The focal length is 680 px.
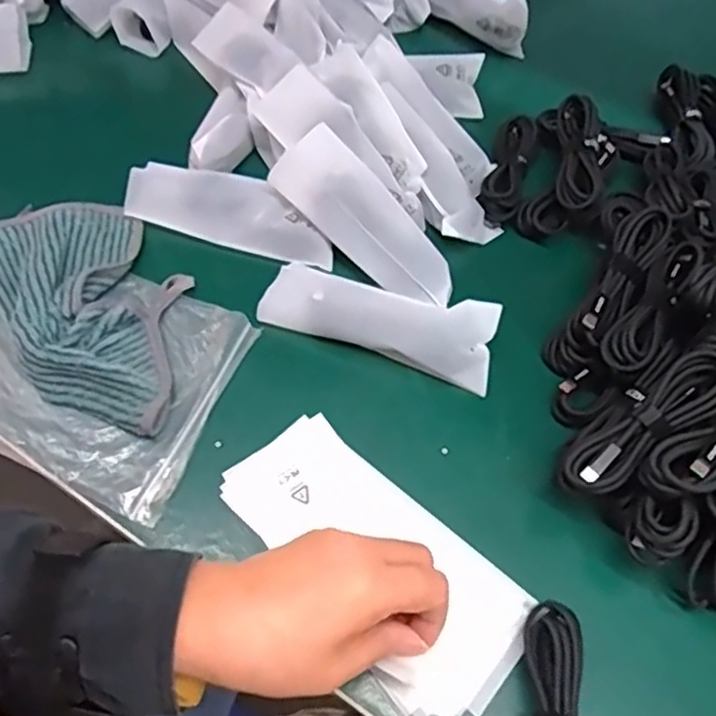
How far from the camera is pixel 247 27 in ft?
1.748

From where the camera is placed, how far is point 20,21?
58.1cm

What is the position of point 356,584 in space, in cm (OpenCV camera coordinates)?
(-0.1, 10.1, 30.1)

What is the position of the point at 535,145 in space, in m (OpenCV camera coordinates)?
(0.144, -0.172, 0.550)

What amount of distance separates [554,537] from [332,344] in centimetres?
18.6

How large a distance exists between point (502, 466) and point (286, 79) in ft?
1.063

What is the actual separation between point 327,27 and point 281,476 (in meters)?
0.409

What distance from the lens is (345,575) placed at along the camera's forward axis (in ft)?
0.995

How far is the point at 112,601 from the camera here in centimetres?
28.9

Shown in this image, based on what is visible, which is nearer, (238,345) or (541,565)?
(541,565)

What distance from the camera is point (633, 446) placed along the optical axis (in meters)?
0.372

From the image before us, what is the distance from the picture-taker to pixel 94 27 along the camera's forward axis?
0.609 m

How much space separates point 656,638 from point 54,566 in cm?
32.2

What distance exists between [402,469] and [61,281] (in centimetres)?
26.2

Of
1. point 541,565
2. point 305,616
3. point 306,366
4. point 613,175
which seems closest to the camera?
point 305,616

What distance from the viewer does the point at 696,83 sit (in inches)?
22.64

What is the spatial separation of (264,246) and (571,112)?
265 millimetres

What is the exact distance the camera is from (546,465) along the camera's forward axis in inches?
16.63

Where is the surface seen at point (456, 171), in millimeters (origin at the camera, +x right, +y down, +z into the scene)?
(76, -144, 521)

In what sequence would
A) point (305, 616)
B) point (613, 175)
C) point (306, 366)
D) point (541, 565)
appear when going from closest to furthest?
point (305, 616) < point (541, 565) < point (306, 366) < point (613, 175)

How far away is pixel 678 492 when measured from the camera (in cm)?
35.4

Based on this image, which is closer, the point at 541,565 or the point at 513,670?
the point at 513,670

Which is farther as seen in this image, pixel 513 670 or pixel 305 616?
pixel 513 670
